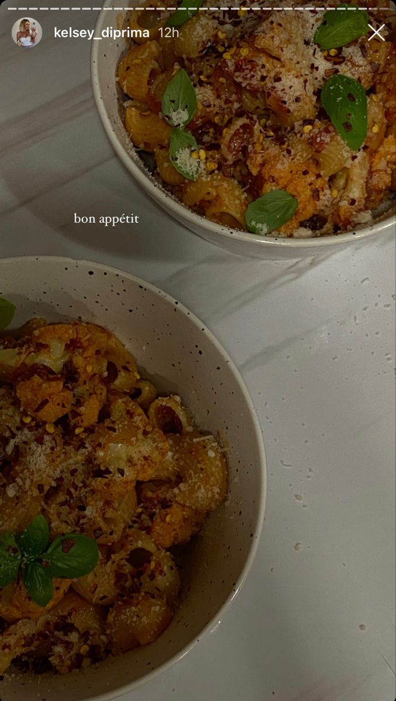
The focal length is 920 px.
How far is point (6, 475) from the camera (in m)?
0.462
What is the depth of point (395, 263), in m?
0.551
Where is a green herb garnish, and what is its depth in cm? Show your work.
Location: (179, 120)
Edges: (177, 72), (187, 179)
Span in pixels = √((187 - 177)² + (179 - 72)²) = 107 px
Physical span ≈ 5.4 cm
Distance = focal length · physical span / span in pixels = 920 · 5.4 / 107 = 46.4 cm
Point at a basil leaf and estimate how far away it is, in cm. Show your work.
Location: (346, 108)
Edges: (336, 73), (358, 148)
Span in pixels = √((358 - 336)² + (148 - 73)²) = 78 px
Physical span ≈ 3.9 cm
Distance = focal length · physical span / span in pixels = 920 · 3.9 / 78 = 46.0 cm
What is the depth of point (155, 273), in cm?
53.7
